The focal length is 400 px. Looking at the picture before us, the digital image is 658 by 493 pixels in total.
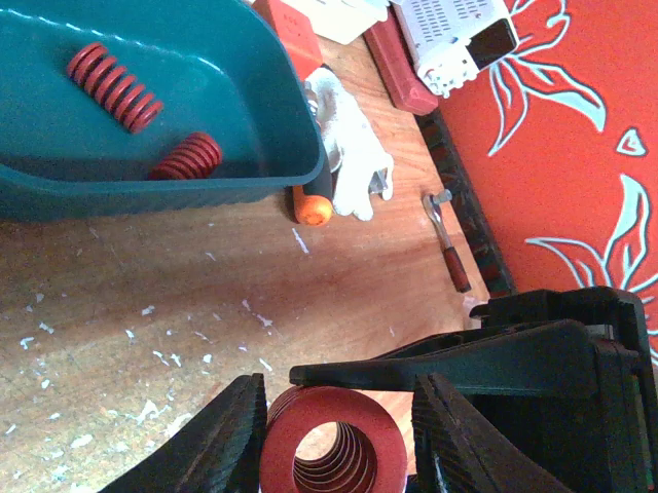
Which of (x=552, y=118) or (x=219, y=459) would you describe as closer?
(x=219, y=459)

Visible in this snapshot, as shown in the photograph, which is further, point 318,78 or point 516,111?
point 516,111

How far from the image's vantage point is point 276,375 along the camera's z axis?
0.30 m

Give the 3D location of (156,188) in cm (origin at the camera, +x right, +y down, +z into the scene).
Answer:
(-9.3, -3.3, 20.6)

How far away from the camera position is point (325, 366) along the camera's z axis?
10.4 centimetres

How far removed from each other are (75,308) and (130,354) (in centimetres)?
3.9

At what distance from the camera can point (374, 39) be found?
2.048 ft

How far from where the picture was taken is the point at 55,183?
0.561 ft

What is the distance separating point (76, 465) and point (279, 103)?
11.46 inches

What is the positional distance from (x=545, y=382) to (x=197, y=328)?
220 millimetres

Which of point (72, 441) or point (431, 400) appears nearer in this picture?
point (431, 400)

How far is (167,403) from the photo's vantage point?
23.6 cm

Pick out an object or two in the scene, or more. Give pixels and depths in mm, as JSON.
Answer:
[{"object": "bench", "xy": [154, 298], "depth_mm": 253}, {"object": "teal tray", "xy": [154, 195], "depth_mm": 216}]

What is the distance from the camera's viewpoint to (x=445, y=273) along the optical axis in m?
0.56

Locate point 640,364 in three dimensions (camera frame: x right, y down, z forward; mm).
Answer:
(89, 33, 115)

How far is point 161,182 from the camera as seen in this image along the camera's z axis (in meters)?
0.21

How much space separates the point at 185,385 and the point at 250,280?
92 mm

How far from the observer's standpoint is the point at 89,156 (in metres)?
0.25
